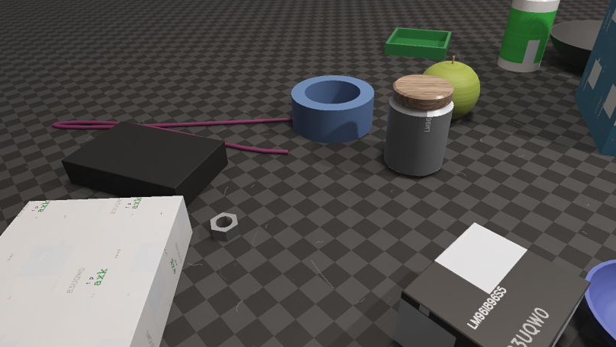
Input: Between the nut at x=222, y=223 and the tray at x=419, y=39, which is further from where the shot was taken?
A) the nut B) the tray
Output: B
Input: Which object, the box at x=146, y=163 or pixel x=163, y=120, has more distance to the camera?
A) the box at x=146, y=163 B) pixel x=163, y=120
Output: B
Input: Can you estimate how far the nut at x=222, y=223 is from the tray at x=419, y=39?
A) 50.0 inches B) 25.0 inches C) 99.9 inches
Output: B
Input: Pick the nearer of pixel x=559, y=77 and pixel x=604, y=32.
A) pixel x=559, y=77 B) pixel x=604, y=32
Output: B
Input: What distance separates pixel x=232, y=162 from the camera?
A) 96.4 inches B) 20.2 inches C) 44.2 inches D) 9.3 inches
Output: B
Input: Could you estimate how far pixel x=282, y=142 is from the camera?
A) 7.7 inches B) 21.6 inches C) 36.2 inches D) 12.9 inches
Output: B
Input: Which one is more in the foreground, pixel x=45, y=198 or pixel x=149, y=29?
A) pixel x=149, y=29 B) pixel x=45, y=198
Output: B
